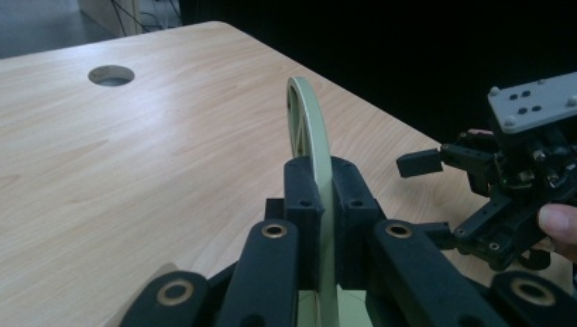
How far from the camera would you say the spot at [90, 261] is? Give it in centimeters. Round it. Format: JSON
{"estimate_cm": 21}
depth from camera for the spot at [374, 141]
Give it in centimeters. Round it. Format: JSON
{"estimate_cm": 39}
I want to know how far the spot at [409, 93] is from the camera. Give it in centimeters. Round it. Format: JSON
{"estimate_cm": 85}
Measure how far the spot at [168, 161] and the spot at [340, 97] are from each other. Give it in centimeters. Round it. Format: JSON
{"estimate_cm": 26}
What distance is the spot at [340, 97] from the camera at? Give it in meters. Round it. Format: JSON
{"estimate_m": 0.44}
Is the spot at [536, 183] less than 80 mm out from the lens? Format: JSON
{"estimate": false}
